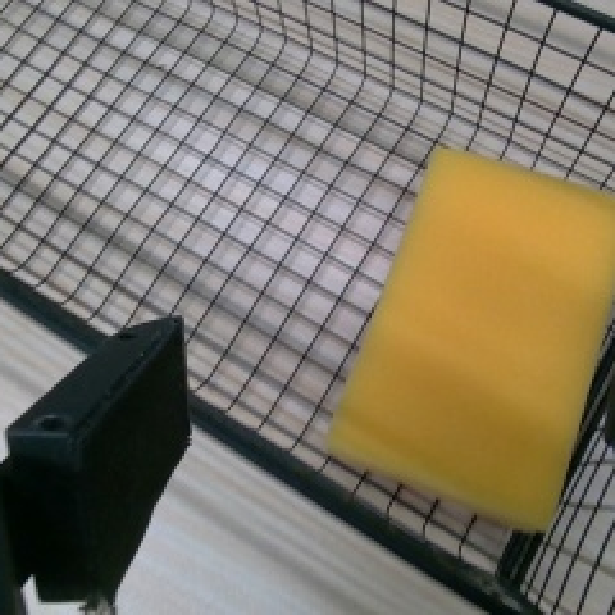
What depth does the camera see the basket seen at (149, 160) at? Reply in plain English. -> The camera sees the basket seen at (149, 160) at a depth of 23.0 cm.
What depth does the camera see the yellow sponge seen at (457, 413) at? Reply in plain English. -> The camera sees the yellow sponge seen at (457, 413) at a depth of 15.7 cm.
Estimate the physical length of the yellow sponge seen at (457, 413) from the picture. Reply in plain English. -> The physical length of the yellow sponge seen at (457, 413) comes to roughly 10.2 cm.
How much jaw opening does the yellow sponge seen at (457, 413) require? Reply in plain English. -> Width-wise, the yellow sponge seen at (457, 413) comes in at 6.4 cm.
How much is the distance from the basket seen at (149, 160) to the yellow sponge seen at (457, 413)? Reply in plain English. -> The 3D distance between the basket seen at (149, 160) and the yellow sponge seen at (457, 413) comes to 16.1 cm.
